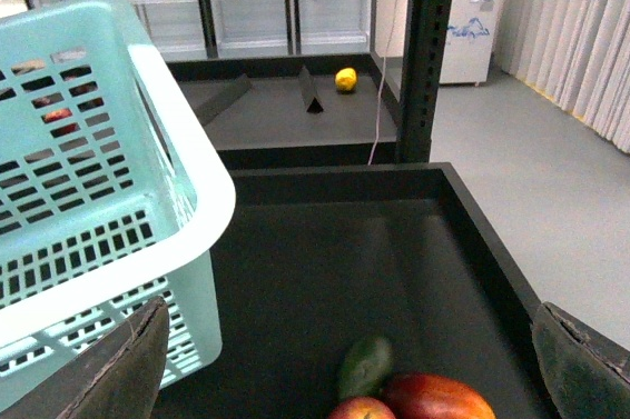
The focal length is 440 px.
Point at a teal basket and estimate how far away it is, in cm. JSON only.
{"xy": [97, 193], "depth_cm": 42.3}
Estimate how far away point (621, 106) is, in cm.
246.4
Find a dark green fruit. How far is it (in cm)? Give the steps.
Position in the image: (366, 366)
Edge pixels: (340, 368), (392, 368)
Size in pixels = 392 - 340 = 52 px
Actual size ≈ 6.1 cm
Depth = focal length × actual size / size in pixels = 440 × 6.1 / 52 = 51.6 cm
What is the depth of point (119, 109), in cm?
37.2
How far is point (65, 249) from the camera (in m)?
0.41
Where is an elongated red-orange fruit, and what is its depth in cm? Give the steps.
Position in the image: (433, 405)
Edge pixels: (382, 394), (495, 418)
Size in pixels = √((495 - 382)² + (418 - 394)²) = 116 px
Actual size ≈ 11.8 cm
Depth = focal length × actual size / size in pixels = 440 × 11.8 / 116 = 44.8 cm
